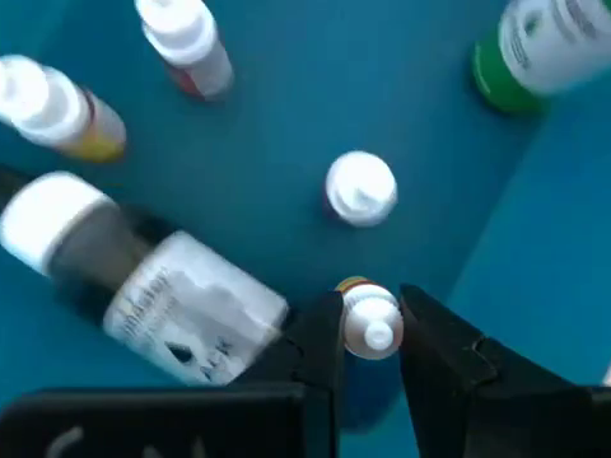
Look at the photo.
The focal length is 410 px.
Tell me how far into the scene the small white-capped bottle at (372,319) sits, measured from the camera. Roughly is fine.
Somewhere near 9 centimetres.
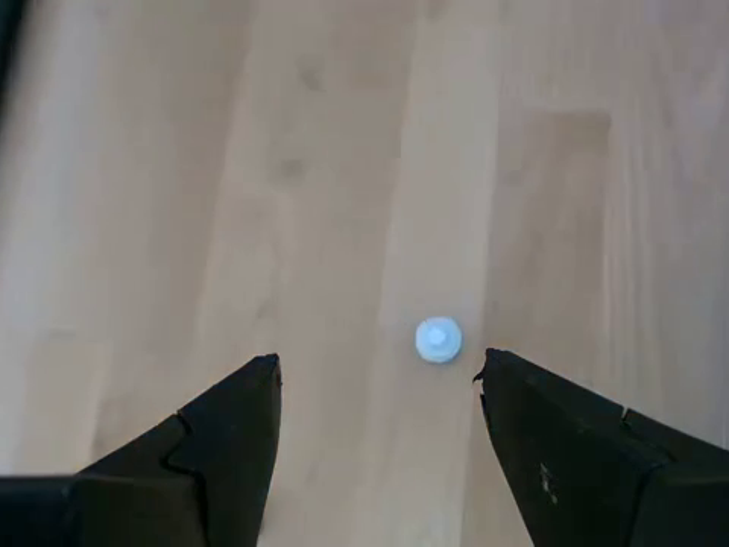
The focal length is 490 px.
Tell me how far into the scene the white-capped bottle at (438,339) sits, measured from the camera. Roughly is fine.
Somewhere near 19 centimetres.
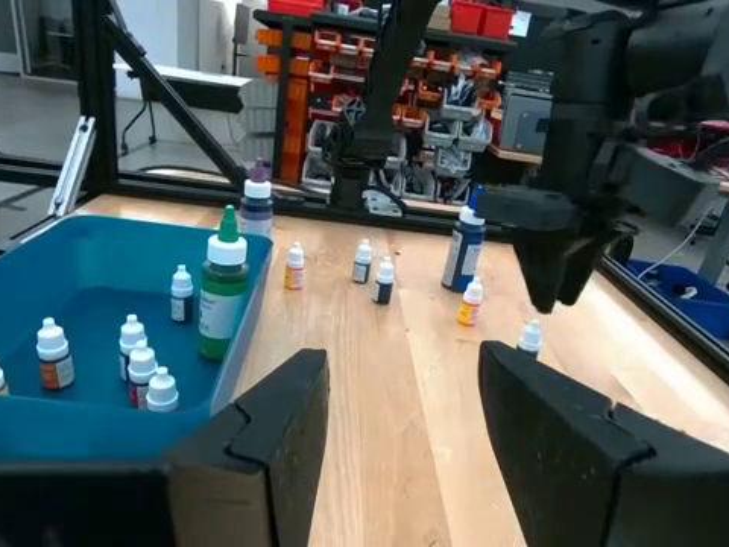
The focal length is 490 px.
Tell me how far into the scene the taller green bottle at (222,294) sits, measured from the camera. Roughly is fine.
Somewhere near 35 centimetres.
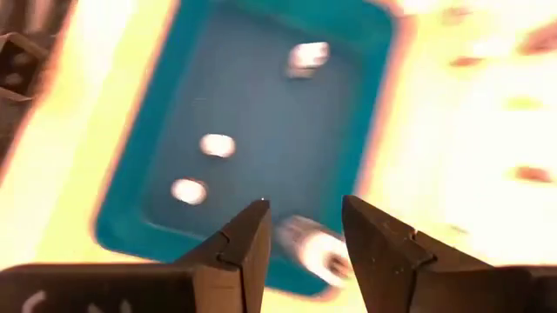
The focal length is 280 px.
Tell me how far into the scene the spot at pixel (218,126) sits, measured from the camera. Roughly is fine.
Somewhere near 27 centimetres.
